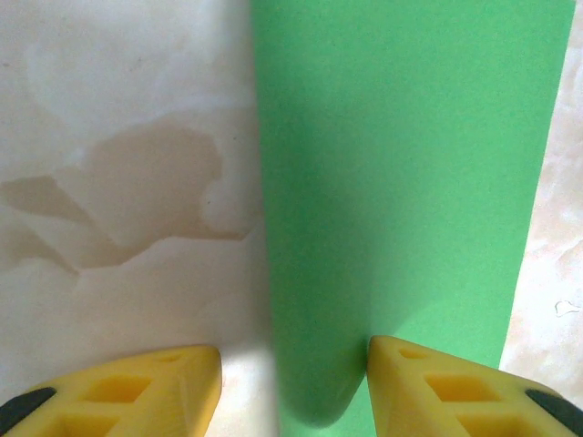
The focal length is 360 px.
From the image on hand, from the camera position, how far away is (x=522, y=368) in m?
0.136

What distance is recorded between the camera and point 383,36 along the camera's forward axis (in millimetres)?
73

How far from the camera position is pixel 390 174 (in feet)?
0.280

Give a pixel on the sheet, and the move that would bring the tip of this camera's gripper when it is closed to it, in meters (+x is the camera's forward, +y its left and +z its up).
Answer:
(401, 164), offset (-0.008, -0.027, 0.048)

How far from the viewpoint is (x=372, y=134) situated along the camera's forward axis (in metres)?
0.080

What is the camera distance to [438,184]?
0.092 m

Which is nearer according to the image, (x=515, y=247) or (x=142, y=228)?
(x=142, y=228)

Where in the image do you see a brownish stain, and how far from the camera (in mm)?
(137, 196), 68 mm

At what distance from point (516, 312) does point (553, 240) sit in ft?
0.089

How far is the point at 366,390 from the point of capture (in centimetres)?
10.7

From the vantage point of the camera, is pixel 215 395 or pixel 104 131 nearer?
pixel 104 131

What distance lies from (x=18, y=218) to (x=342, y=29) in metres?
0.069

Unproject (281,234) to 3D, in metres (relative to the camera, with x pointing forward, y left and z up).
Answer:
(0.081, 0.001, -0.003)

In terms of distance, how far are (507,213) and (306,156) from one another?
2.70 inches

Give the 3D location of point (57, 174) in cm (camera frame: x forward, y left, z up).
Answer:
(6.2, 4.0, 0.8)

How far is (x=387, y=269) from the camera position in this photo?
9.5cm

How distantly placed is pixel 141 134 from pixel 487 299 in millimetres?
112

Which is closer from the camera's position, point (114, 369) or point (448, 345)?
point (114, 369)

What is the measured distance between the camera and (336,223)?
0.084 m
